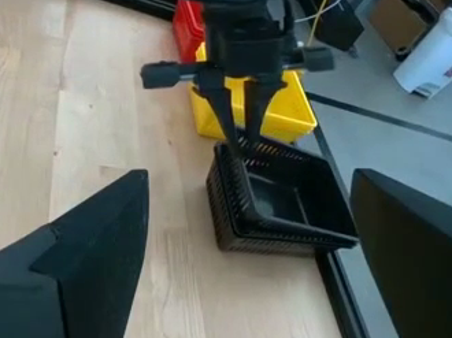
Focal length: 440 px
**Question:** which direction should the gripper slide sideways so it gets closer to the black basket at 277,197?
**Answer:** Right

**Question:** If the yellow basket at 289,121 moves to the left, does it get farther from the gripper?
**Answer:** No

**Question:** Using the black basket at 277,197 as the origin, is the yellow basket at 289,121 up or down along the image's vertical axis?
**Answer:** Up

